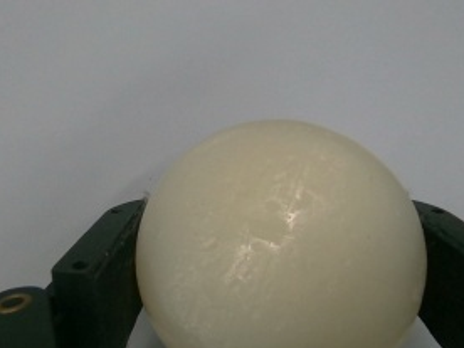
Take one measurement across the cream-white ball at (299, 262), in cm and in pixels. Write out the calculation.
Physical span ~ 5.9 cm
Opposite edges: (137, 262), (424, 262)
Span in pixels = 424 - 137 = 287 px
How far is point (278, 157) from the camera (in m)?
0.08
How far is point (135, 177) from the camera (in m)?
0.13
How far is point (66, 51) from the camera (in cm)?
15.0
